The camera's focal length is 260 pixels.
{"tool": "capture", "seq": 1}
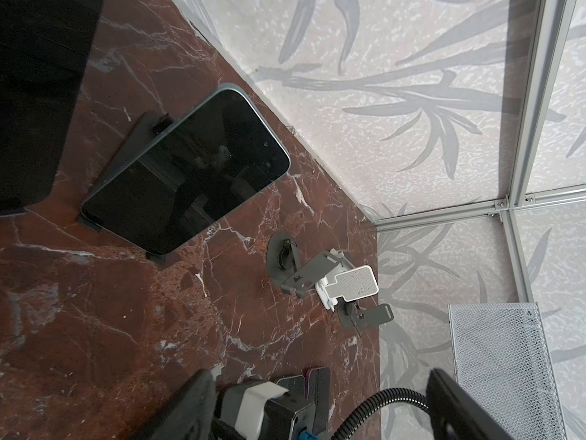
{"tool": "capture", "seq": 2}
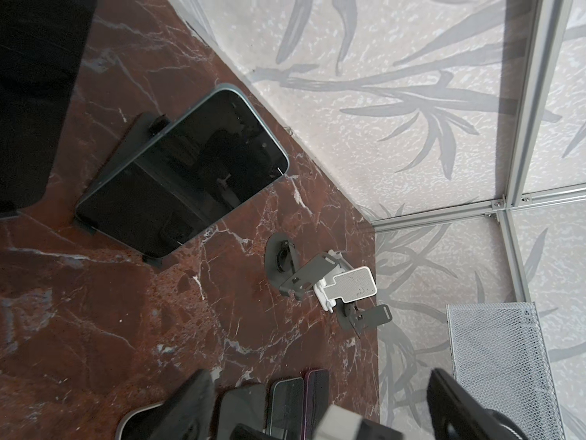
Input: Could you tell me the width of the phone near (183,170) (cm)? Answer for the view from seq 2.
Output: about 7.2 cm
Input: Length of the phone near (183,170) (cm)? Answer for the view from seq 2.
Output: about 14.6 cm
